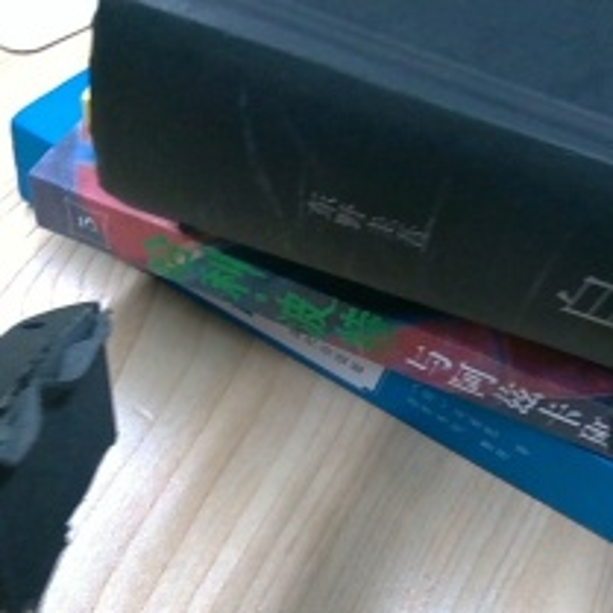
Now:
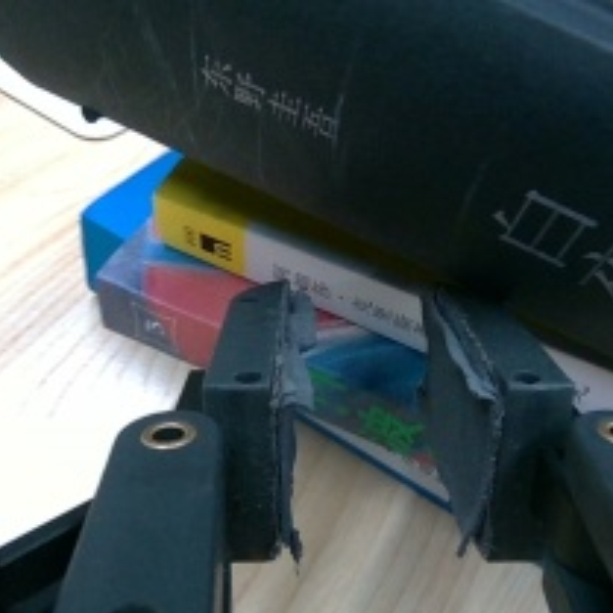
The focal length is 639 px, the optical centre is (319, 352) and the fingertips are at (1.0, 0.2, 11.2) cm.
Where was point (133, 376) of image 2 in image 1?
[68, 279]
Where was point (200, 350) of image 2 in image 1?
[134, 248]
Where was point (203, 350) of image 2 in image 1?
[138, 248]
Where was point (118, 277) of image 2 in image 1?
[50, 174]
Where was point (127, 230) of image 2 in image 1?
[57, 134]
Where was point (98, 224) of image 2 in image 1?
[28, 130]
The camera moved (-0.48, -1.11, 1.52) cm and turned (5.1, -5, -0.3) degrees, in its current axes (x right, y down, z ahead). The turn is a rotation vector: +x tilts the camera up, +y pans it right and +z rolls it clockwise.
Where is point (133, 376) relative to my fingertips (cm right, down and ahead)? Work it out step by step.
Same point in image 1: (68, 279)
Lens distortion: small
With the camera's turn undone = (68, 279) rotated by (-5.1, 5, 0.3) degrees = (132, 336)
Disparity in y = 336 - 376 = -40 px
Pixels from centre = 336 - 352 = -16 px
Depth = (focal length * move down - pixels from centre * move ahead) / disparity = (639 * (-1.11) - (-16) * 1.52) / (-40) = (-709.29 - (-24.32)) / (-40) = -684.97 / (-40) = 17.1 cm
Right of the camera = (x - centre x) * depth / focal length = (133 - 319) * 17.1 / 639 = -5.0 cm
Down from the camera = (y - centre y) * depth / focal length = (376 - 352) * 17.1 / 639 = 0.6 cm
From the fingertips = (right, down, depth) - fingertips = (-5.0, 0.6, 17.1) - (1.0, 0.2, 11.2) = (-6.0, 0.4, 5.9) cm
Is that point where the fingertips would close? no
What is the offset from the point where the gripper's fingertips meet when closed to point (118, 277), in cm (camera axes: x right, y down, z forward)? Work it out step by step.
Same point in image 1: (50, 174)
Lens distortion: small
With the camera's turn undone = (50, 174) rotated by (-5.1, 5, 0.3) degrees = (119, 237)
Disparity in y = 237 - 277 = -40 px
Pixels from centre = 237 - 352 = -115 px
Depth = (focal length * move down - pixels from centre * move ahead) / disparity = (639 * (-1.11) - (-115) * 1.52) / (-40) = (-709.29 - (-174.8)) / (-40) = -534.49 / (-40) = 13.4 cm
Right of the camera = (x - centre x) * depth / focal length = (118 - 319) * 13.4 / 639 = -4.2 cm
Down from the camera = (y - centre y) * depth / focal length = (277 - 352) * 13.4 / 639 = -1.6 cm
From the fingertips = (right, down, depth) - fingertips = (-4.2, -1.6, 13.4) - (1.0, 0.2, 11.2) = (-5.2, -1.8, 2.2) cm
Is that point where the fingertips would close? no
